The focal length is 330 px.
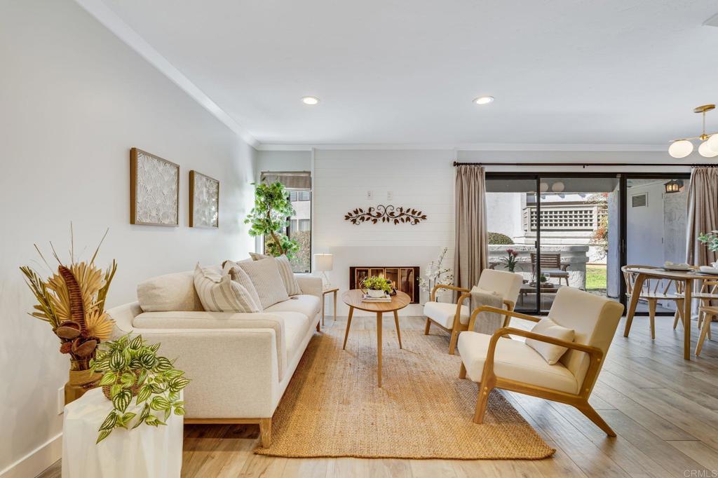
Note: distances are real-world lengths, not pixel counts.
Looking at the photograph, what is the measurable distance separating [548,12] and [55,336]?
332 cm

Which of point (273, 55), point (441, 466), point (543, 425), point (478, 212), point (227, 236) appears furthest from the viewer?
point (478, 212)

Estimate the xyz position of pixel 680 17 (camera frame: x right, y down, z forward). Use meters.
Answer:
(1.96, -1.35, 2.04)

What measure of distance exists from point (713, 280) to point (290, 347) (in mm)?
4341

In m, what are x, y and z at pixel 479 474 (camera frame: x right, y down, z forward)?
(0.60, 1.17, 1.66)

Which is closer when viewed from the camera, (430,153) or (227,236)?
(227,236)

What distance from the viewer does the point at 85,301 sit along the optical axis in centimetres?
159

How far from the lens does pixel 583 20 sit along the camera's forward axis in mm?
2080

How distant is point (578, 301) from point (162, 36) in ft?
10.8

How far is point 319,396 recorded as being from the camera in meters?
2.41

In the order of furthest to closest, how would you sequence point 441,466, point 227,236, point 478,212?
1. point 478,212
2. point 227,236
3. point 441,466

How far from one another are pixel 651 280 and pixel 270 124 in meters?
5.85

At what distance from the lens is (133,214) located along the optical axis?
229cm

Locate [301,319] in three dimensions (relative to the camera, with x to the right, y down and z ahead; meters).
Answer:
(-0.49, 0.68, 2.83)

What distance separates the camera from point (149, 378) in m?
1.33

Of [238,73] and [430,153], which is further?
[430,153]

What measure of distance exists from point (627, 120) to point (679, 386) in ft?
9.40

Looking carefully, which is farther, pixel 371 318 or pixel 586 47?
pixel 371 318

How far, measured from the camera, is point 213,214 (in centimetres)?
359

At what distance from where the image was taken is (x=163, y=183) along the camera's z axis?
2.64m

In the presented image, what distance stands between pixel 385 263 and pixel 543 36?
333cm

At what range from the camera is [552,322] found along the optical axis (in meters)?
2.27

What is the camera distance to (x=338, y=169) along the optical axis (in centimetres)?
498
